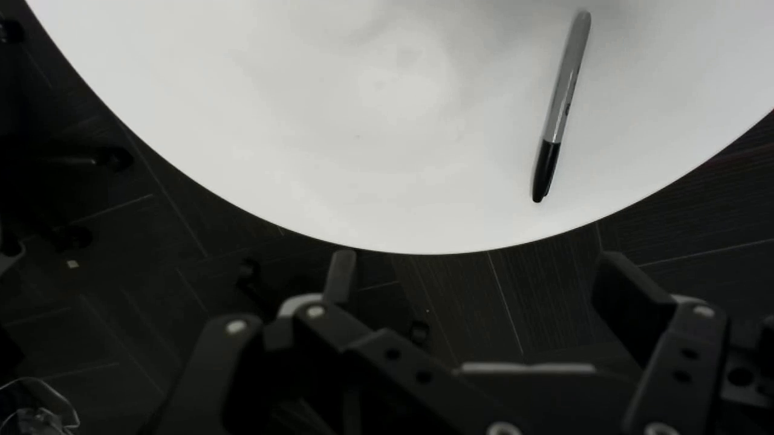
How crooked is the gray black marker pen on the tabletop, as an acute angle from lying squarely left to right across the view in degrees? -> Approx. 86 degrees.
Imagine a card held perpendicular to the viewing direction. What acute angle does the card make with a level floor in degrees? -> Approx. 30 degrees.
